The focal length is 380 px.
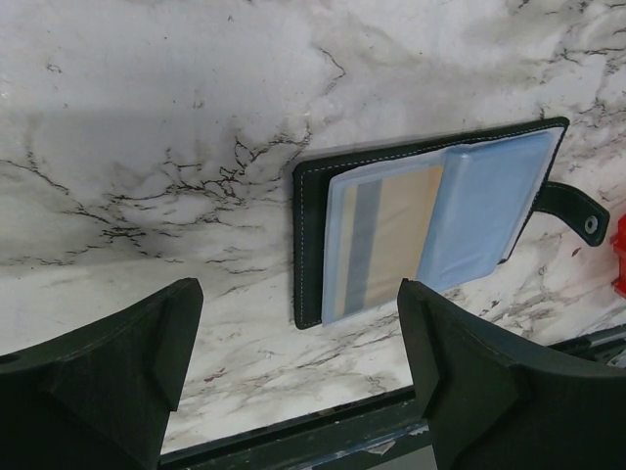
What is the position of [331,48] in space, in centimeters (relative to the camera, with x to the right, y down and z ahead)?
(0.5, -6.8, 13.6)

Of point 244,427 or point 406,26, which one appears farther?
point 244,427

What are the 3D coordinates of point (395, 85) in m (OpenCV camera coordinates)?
(0.032, -0.062, 0.154)

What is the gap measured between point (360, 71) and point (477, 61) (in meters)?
0.057

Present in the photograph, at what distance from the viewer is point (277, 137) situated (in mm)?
148

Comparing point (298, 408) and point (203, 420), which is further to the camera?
point (298, 408)

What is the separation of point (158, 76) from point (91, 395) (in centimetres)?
9.4

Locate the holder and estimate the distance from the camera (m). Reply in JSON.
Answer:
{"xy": [429, 230], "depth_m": 0.205}

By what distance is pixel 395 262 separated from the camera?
209mm

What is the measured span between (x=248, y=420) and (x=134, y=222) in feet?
0.602

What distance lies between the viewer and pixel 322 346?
0.248 metres

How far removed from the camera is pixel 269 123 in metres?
0.144

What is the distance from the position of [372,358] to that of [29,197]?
0.762 ft

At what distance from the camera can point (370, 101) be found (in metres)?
0.154

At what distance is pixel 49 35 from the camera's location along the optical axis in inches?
4.10

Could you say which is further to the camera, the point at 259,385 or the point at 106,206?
the point at 259,385

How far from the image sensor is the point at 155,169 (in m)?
0.137

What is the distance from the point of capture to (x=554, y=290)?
0.338 metres
